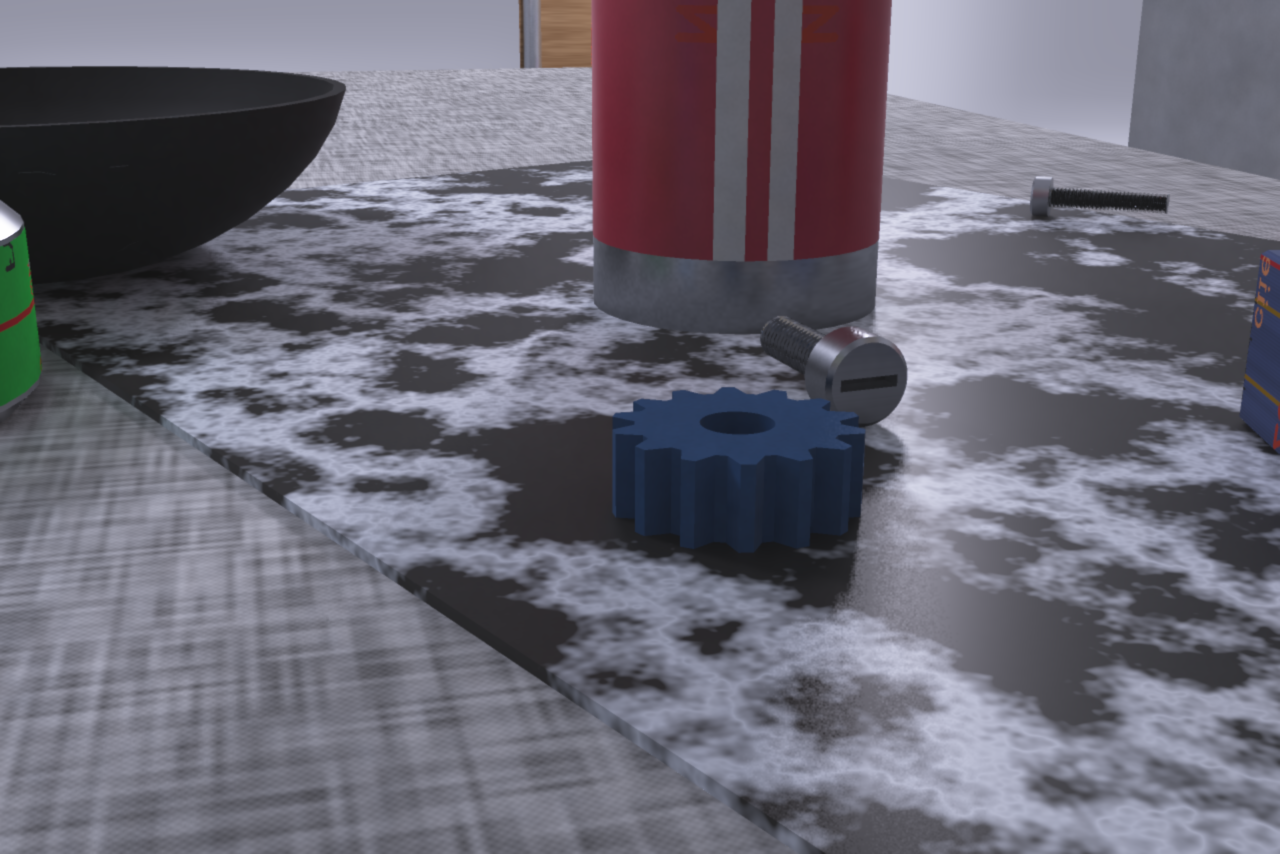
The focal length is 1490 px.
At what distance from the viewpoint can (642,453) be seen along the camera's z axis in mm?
194

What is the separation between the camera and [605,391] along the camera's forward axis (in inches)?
10.30

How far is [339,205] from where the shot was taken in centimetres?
45.0

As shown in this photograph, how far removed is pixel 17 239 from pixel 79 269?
92 millimetres

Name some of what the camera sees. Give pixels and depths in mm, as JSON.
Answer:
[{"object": "bolt", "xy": [1090, 199], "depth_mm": 428}]

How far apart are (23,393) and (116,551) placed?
0.07 meters

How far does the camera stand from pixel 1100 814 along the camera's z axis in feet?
0.44

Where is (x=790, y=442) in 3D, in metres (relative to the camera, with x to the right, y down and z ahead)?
(0.020, 0.002, 0.196)

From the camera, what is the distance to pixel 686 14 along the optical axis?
284 millimetres

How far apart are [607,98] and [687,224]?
0.104ft

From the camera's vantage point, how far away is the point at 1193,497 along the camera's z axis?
0.21 metres

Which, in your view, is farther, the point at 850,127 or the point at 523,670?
the point at 850,127

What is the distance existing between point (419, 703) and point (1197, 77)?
1025 millimetres

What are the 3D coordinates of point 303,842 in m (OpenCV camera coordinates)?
(-0.030, 0.037, 0.132)

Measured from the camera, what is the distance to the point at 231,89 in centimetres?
42.7

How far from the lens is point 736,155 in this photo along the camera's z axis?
11.40 inches

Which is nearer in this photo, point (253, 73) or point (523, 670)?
point (523, 670)

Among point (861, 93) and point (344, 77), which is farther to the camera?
point (344, 77)
